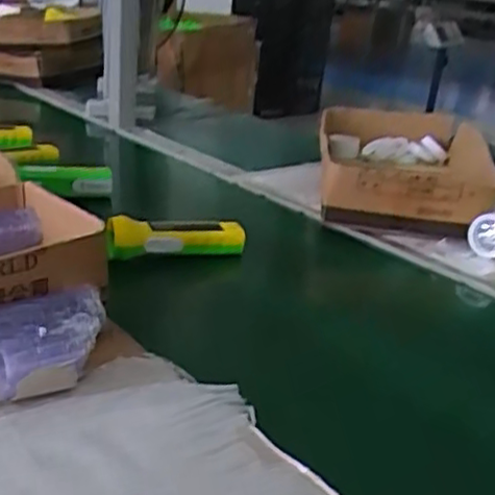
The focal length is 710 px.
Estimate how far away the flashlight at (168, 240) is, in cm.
84.3
